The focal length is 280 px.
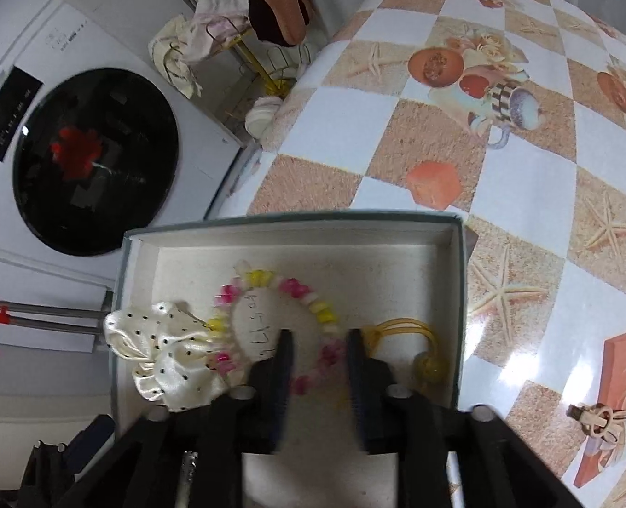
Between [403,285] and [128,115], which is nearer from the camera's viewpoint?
[403,285]

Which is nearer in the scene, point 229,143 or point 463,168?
point 463,168

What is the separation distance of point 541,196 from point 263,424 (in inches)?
6.76

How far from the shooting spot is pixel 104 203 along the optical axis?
589 mm

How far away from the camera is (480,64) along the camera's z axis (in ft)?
0.488

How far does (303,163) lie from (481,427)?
0.168 metres

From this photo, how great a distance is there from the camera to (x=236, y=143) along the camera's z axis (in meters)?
0.943

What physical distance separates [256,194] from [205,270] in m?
0.061

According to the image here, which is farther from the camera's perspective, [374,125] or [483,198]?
[374,125]

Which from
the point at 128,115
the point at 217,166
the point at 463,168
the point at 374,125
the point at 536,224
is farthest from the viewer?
the point at 217,166

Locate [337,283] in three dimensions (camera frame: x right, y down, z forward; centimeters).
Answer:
(1.2, 1.5, 14.5)

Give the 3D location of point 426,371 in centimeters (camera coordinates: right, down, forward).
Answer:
(5.2, 5.4, 11.6)

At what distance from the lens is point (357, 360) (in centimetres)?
9.5

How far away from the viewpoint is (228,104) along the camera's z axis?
3.481ft

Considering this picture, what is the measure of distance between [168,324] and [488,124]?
8.89 inches

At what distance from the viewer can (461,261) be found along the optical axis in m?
0.098

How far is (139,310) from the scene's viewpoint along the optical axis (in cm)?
14.7

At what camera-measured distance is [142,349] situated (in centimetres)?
13.4

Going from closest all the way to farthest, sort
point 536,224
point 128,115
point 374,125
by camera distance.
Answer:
1. point 536,224
2. point 374,125
3. point 128,115

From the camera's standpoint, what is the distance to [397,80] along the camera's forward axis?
0.168 m

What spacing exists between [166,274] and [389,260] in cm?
15.9

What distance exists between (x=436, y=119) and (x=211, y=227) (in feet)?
0.491

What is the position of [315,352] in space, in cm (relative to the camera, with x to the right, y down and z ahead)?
(0.1, 5.0, 13.9)
